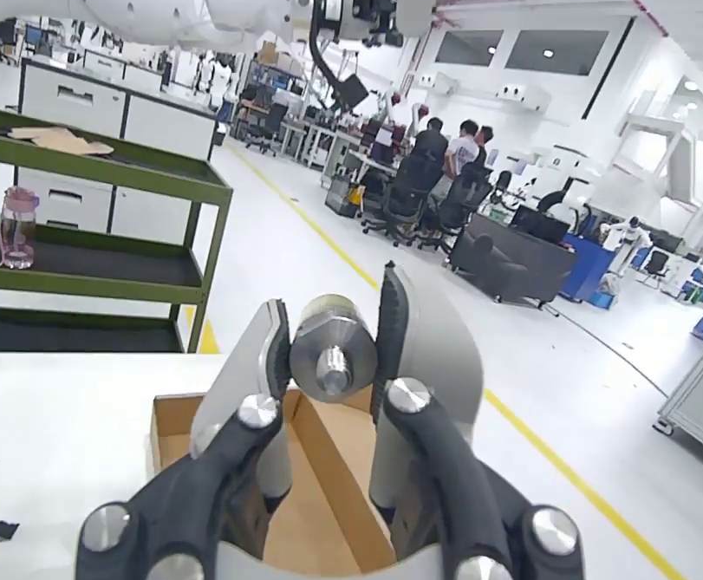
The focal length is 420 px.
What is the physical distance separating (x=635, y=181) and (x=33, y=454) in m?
6.33

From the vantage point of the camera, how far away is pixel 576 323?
3.62 m

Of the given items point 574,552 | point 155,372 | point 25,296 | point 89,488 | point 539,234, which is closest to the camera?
point 574,552

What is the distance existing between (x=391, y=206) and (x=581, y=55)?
363.4 centimetres

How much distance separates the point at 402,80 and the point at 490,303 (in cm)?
465.5

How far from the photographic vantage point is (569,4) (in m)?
5.32

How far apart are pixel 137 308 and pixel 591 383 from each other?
8.673 feet

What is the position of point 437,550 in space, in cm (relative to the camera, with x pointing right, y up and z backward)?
(1.3, -4.1, -6.3)

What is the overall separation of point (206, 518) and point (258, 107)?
610.3 cm

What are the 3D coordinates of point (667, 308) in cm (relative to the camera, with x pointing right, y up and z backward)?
(415.1, -23.8, -531.0)

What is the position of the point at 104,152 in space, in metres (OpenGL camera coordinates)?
(-0.670, 0.372, -1.110)

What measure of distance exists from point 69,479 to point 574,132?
635.8cm

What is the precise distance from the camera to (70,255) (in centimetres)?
117.9

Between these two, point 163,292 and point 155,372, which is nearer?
point 155,372

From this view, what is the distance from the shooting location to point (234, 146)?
542.5 cm

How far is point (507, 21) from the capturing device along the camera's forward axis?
605.3cm

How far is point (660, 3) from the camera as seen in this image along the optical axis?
12.180ft

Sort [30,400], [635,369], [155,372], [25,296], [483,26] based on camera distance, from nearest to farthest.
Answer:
[30,400] < [155,372] < [25,296] < [635,369] < [483,26]

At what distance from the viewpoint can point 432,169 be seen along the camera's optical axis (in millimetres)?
4082

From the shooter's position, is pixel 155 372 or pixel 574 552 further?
pixel 155 372

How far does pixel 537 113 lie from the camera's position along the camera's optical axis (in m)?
5.75

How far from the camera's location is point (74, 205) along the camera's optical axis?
170.1cm

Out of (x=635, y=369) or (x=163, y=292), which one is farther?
(x=635, y=369)
